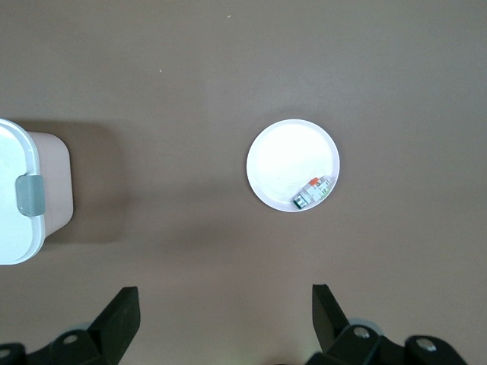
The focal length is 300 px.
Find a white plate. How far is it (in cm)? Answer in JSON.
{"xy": [293, 151], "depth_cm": 59.3}
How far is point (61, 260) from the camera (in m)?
0.638
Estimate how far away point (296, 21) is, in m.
0.559
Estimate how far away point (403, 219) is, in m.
0.616
